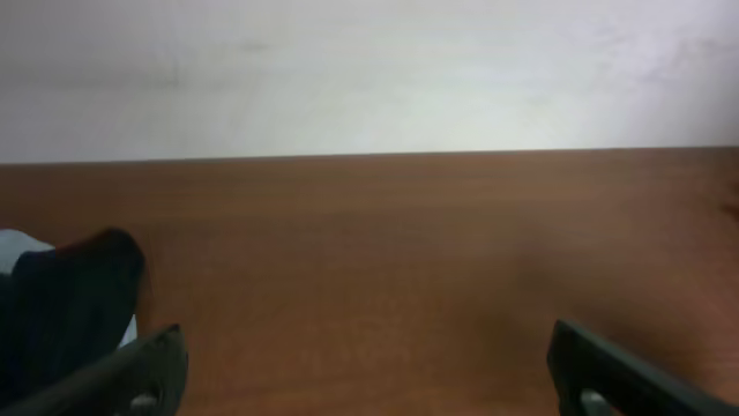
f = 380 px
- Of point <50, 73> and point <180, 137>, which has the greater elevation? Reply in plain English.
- Of point <50, 73> and point <180, 137>, point <50, 73> is higher.
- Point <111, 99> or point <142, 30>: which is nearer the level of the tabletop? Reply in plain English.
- Of point <111, 99> and point <142, 30>, point <111, 99> is lower.
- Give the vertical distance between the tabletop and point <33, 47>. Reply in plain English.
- Measured up from the tabletop, point <33, 47> is at 6.4 inches.
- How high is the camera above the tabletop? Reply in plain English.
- The camera is 12.2 inches above the tabletop.
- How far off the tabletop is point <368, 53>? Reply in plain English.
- Measured up from the tabletop, point <368, 53> is at 6.4 inches.
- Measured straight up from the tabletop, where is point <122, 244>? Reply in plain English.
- Measured up from the tabletop, point <122, 244> is at 1.0 inches.
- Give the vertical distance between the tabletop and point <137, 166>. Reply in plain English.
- Measured up from the tabletop, point <137, 166> is at 0.0 inches.
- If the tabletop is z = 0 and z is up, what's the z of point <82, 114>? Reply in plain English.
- Point <82, 114> is 2.9 inches above the tabletop.
